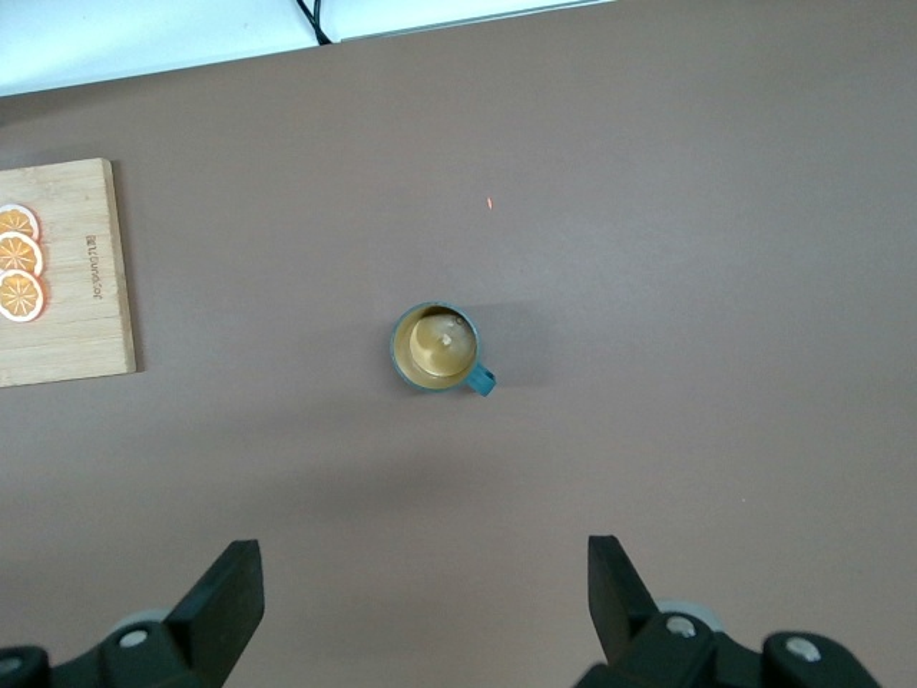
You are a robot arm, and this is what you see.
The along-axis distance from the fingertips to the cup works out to 0.436 m.
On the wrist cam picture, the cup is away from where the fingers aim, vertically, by 0.008 m up.
